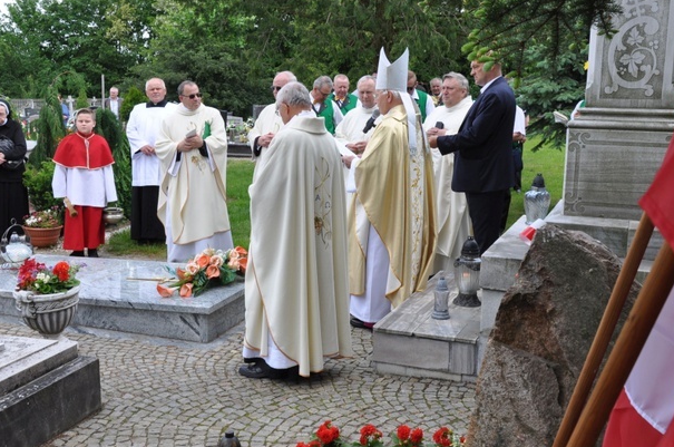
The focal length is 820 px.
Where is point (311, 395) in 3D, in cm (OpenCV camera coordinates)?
(-17, 117, 557)

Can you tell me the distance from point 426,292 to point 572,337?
4.00 m

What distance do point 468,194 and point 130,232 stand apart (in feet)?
18.2

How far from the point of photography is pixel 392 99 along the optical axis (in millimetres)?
6931

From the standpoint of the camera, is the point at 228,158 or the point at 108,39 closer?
the point at 228,158

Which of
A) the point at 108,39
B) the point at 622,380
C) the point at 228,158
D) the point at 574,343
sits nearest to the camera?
the point at 622,380

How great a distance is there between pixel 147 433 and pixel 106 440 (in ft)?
0.82

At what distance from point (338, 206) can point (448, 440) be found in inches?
89.4

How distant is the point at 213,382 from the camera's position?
5.82 m

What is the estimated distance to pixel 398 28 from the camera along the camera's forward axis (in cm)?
1530

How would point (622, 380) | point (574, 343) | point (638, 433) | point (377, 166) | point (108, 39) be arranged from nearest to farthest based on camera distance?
point (622, 380) → point (638, 433) → point (574, 343) → point (377, 166) → point (108, 39)

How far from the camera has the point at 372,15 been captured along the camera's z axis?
46.2 feet

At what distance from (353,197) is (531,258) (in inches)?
160

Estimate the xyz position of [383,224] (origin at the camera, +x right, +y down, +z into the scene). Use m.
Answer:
(0.40, 0.01, 7.03)

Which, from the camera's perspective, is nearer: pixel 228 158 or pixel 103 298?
pixel 103 298

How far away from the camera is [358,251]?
7124mm

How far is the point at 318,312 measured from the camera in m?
5.69

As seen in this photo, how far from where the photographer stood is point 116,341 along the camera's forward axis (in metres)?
6.82

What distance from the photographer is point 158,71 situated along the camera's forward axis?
30215 millimetres

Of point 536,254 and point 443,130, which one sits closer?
point 536,254

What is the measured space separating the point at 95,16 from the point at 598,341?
48.0m

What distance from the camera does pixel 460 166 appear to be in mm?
7096

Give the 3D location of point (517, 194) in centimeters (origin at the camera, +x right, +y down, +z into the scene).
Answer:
(346, -56, 1580)
